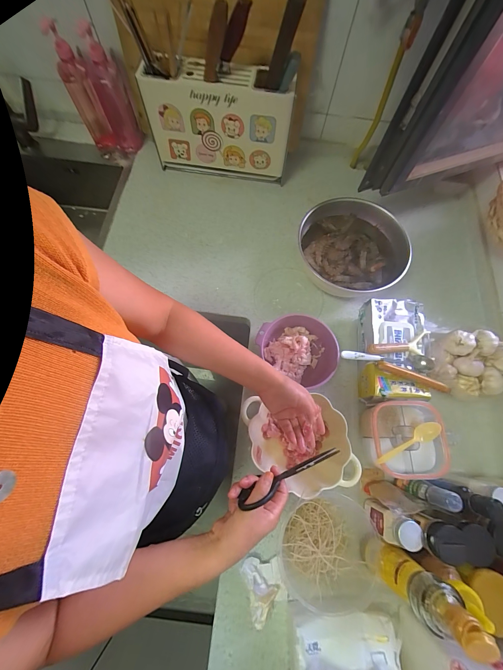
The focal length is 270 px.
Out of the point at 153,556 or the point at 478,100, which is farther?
the point at 478,100

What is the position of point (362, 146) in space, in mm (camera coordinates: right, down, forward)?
(335, -567, 818)

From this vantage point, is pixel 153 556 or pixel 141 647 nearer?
pixel 153 556

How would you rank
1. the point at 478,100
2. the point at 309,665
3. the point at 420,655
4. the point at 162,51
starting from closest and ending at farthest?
the point at 309,665
the point at 420,655
the point at 478,100
the point at 162,51

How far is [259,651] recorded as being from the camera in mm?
470

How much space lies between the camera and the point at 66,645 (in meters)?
0.285

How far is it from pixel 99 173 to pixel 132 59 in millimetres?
306

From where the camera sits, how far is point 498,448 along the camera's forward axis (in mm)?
579

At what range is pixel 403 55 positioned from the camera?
0.556 meters

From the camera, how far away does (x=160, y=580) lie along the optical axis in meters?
0.322

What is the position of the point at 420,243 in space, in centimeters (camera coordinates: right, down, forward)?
(47.4, -25.8, 76.3)

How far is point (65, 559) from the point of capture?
0.213 m

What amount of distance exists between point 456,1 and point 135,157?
2.582 feet

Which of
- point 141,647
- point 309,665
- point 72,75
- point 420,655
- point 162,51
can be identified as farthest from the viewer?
point 141,647

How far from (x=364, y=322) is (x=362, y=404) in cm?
18.4

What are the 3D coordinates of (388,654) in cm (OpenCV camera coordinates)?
(20.5, 47.8, 40.7)

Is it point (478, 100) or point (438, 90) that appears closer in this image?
point (438, 90)

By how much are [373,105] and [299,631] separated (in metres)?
1.128

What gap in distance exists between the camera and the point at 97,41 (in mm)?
633

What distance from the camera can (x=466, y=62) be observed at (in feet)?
1.327

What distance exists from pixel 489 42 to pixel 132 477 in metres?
0.732

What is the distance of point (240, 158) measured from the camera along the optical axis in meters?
0.729

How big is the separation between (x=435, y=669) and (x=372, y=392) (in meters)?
0.428
